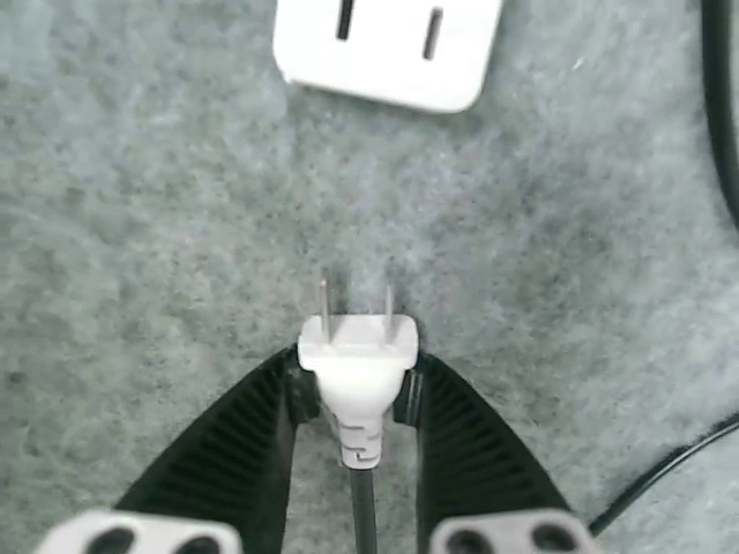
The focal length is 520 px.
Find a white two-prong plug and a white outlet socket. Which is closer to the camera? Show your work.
White two-prong plug: pixel (355, 347), depth ≈ 10.8 cm
White outlet socket: pixel (390, 40), depth ≈ 7.2 cm
Comparison: 7.2 < 10.8
Answer: white outlet socket
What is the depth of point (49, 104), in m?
0.09
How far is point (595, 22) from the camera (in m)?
0.09
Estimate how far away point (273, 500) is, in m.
0.09
